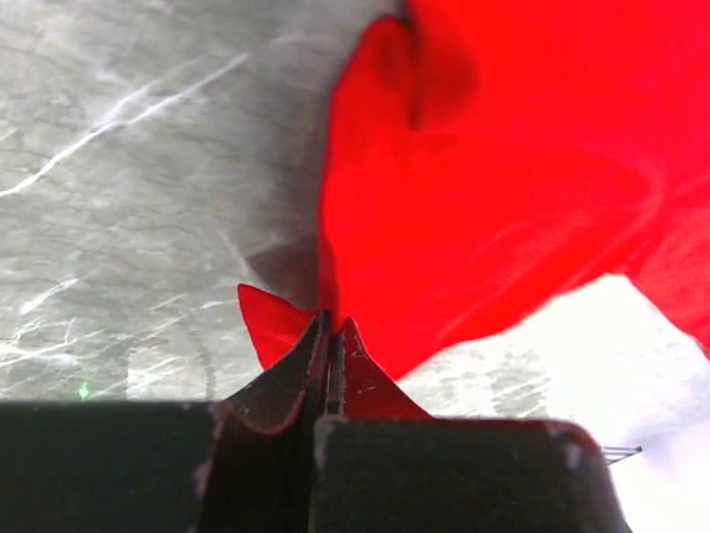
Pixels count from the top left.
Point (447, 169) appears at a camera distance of 15.1 centimeters.
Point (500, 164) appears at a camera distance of 15.4 centimeters.
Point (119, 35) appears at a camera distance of 10.2 centimeters.
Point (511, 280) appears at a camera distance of 20.9 centimeters.
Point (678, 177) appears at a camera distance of 18.2 centimeters.
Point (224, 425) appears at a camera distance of 3.8 centimeters.
